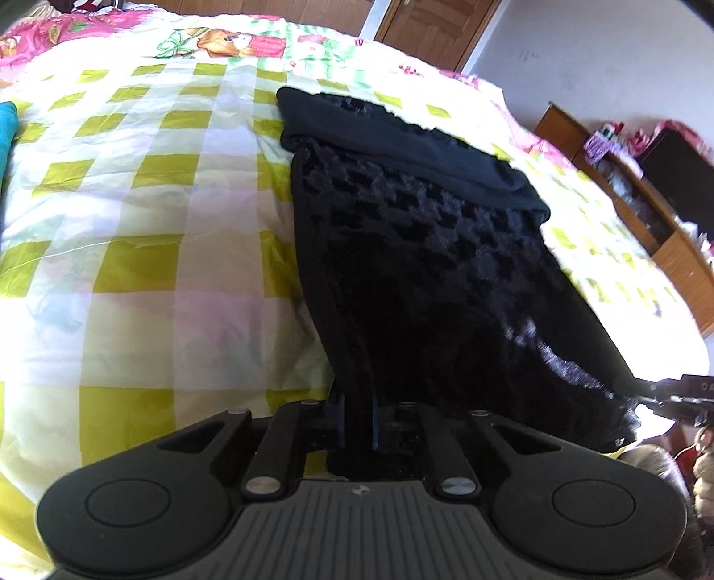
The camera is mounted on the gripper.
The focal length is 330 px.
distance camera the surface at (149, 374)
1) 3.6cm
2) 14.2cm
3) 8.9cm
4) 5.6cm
2
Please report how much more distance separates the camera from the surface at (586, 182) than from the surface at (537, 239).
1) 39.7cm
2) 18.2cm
1
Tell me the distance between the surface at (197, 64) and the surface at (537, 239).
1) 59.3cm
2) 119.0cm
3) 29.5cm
1
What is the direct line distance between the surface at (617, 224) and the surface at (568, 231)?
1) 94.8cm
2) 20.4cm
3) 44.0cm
3
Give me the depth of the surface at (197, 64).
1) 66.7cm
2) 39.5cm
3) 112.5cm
2
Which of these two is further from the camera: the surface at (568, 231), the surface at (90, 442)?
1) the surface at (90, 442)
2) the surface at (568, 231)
2
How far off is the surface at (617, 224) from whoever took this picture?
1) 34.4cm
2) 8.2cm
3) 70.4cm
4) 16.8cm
3
